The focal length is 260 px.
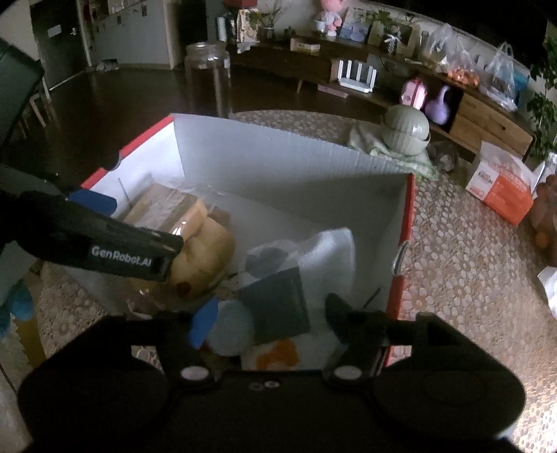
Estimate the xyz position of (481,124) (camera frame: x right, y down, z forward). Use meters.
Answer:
(1.170, -0.638, 1.000)

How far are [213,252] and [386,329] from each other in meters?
0.172

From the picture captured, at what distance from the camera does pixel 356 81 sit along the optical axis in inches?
59.11

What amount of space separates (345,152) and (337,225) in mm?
93

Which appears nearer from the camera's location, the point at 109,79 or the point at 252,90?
the point at 252,90

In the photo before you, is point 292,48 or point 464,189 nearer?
point 464,189

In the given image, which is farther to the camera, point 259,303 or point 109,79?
point 109,79

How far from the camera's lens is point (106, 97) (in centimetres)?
210.4

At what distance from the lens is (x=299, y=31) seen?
5.020 feet

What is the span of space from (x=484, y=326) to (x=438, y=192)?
9.02 inches

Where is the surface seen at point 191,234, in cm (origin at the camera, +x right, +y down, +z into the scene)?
(-7.4, -0.3, 23.1)

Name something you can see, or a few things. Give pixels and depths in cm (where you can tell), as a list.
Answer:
- white plastic bag [323,251]: 16.0 cm
- pale lid [227,331]
- lace cloth [470,261]
- bun [205,254]: 22.5 cm
- dark grey container [279,307]: 15.1 cm

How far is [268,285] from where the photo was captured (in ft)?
0.514

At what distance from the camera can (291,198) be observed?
11.61 inches

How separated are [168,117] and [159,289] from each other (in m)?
0.198

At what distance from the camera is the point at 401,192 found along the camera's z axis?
22.1 centimetres

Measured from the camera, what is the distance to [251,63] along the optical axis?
1755 millimetres

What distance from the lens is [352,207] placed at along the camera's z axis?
26.4 cm
